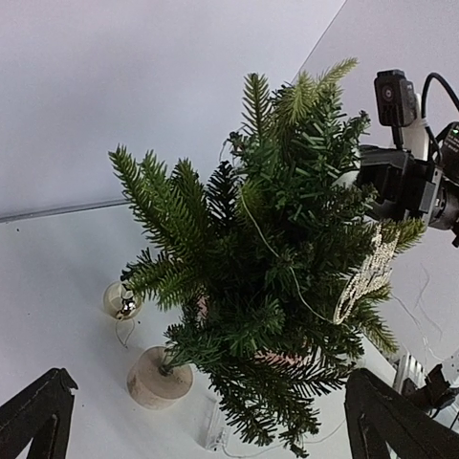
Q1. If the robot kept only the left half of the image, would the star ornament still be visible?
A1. no

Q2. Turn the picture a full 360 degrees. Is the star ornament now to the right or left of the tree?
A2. right

